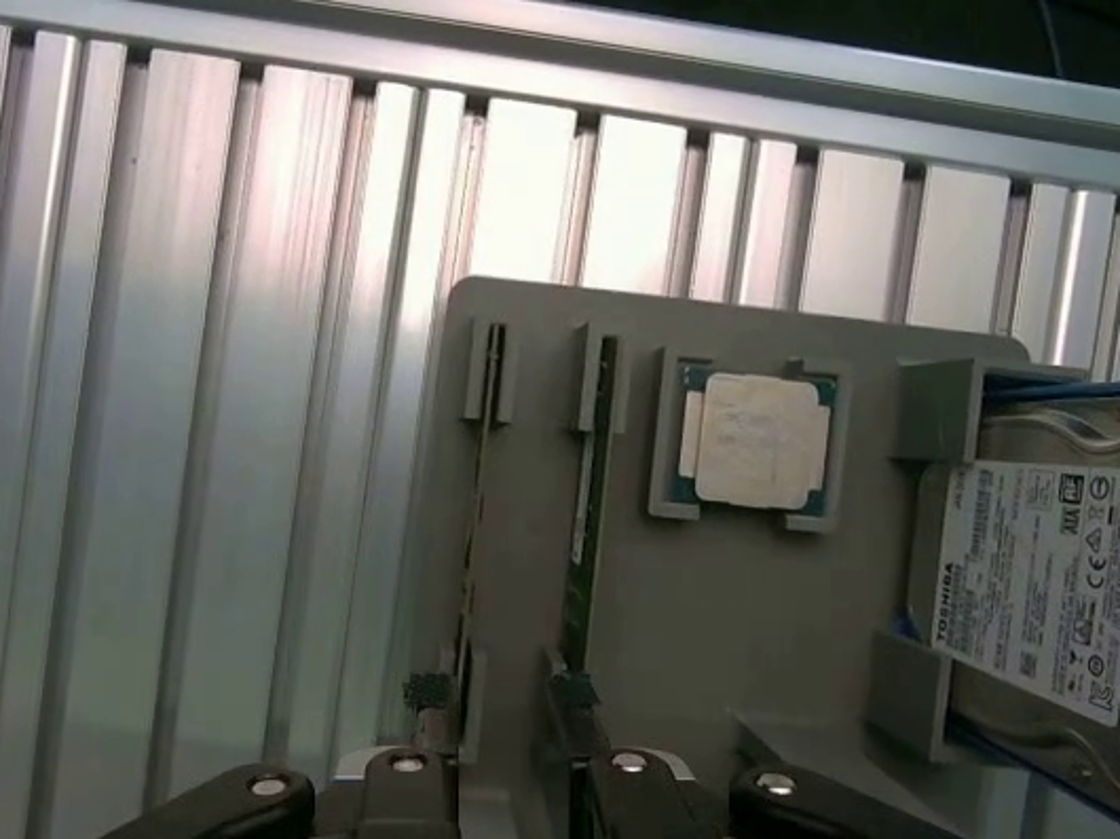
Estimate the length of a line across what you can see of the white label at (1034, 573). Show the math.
Real span ≈ 6.1 cm
Endpoints: (1021, 688), (1047, 465)
Span in pixels = √((1047 - 1021)² + (688 - 465)²) = 225 px
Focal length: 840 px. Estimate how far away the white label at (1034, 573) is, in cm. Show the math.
Distance from the camera = focal length · real span / span in pixels = 840 · 6.1 / 225 = 22.8 cm
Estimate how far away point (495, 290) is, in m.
0.286
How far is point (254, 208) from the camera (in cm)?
29.0
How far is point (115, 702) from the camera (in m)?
0.289
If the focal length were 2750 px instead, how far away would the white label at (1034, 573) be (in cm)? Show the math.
Distance from the camera = focal length · real span / span in pixels = 2750 · 6.1 / 225 = 74.6 cm
